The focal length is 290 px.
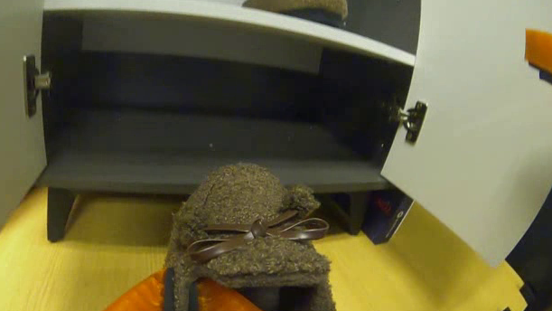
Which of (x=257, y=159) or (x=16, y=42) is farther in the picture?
(x=257, y=159)

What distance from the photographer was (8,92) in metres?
0.142

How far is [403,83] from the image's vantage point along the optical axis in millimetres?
394

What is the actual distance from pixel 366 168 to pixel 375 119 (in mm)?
92

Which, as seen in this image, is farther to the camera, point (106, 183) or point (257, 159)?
point (257, 159)

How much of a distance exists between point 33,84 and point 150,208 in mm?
285

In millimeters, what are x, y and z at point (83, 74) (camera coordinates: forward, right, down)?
(402, -325, -165)

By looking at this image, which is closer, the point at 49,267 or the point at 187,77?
the point at 49,267

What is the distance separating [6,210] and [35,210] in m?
0.217

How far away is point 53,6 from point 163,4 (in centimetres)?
10.5

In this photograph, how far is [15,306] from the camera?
0.171m

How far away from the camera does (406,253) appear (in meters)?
0.459

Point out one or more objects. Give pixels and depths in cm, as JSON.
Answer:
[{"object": "shelf", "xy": [224, 19], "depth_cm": 24.8}]

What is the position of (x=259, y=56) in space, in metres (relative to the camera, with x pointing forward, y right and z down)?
(0.531, -0.022, -0.215)

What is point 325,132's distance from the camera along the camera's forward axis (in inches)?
21.99

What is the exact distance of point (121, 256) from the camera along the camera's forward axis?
30.5cm

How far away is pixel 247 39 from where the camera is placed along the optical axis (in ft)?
1.646

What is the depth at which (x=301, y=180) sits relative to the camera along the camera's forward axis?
349 mm
